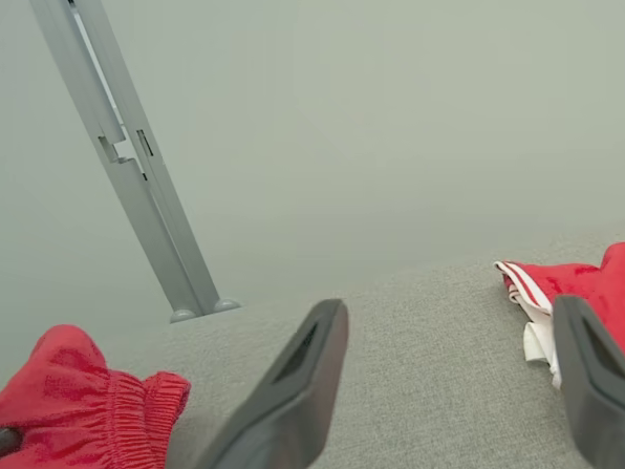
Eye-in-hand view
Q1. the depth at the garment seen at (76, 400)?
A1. 10.5 in.

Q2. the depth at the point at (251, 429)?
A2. 3.1 in.

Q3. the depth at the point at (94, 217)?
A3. 31.3 in.

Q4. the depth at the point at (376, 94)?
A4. 27.9 in.

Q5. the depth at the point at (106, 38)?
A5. 27.9 in.

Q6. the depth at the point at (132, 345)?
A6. 18.9 in.

